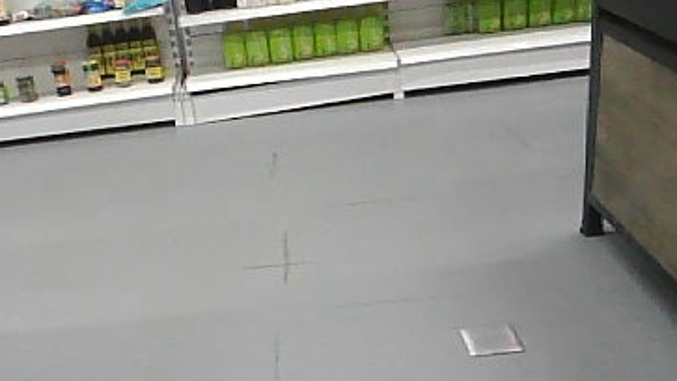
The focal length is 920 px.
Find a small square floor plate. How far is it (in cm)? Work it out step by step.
Location: (491, 340)
Opposite edges: (464, 343), (516, 336)
Apparent span = sqrt((516 - 464)^2 + (343 - 336)^2) = 52 px
Physical span: about 11.2 cm
Depth = focal length * physical span / apparent span = 920 * 11.2 / 52 = 198.2 cm
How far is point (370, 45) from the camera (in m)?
3.991
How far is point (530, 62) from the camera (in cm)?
381.2
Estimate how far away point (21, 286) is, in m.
2.592
